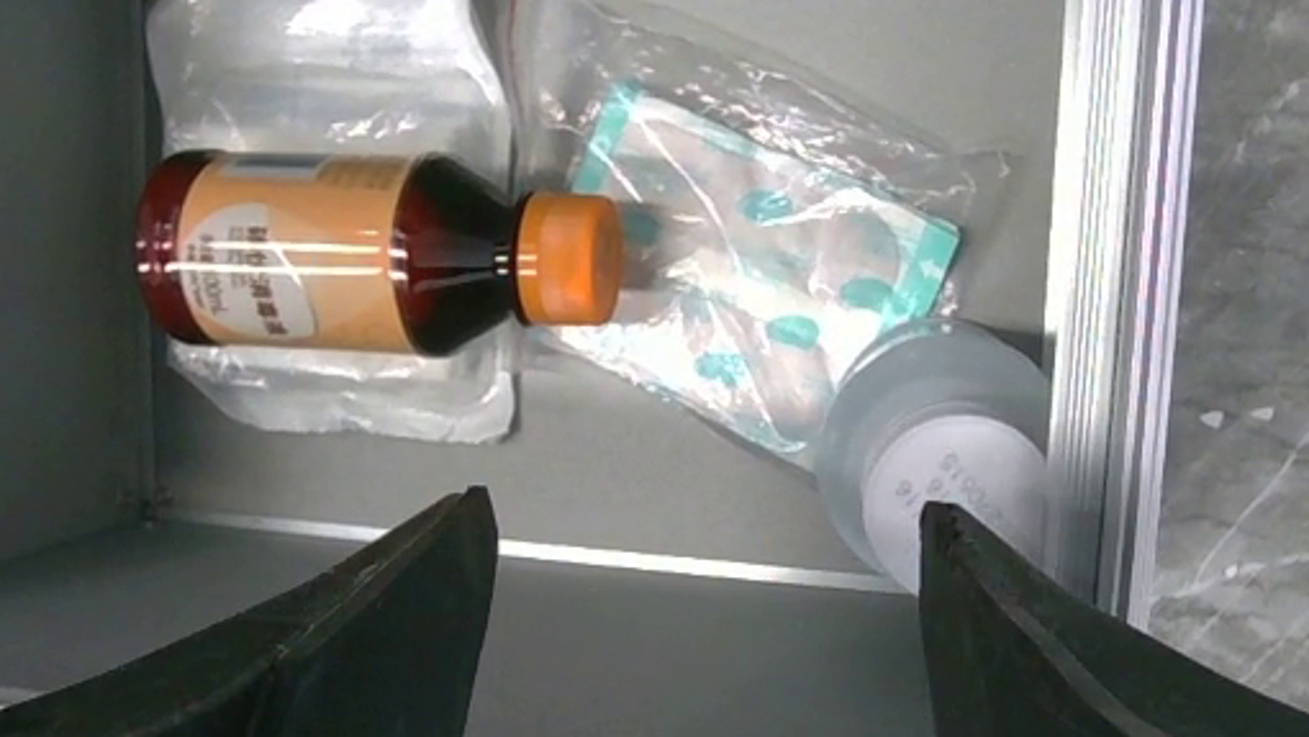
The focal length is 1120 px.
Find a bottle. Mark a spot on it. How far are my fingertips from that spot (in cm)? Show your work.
Where the fingertips would meet: at (698, 523), depth ≈ 14.9 cm
Bottle: at (309, 252), depth ≈ 22.8 cm
Forward = object depth - fingertip depth = 22.8 - 14.9 = 7.9 cm
Right of the fingertips ≈ -8.3 cm
Down from the fingertips ≈ -4.5 cm
Straight-line distance = √(forward² + right² + down²) = √(7.9² + (-8.3)² + (-4.5)²) = 12.3 cm
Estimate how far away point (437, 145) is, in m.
0.268
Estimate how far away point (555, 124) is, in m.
0.269
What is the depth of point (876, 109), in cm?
25.5
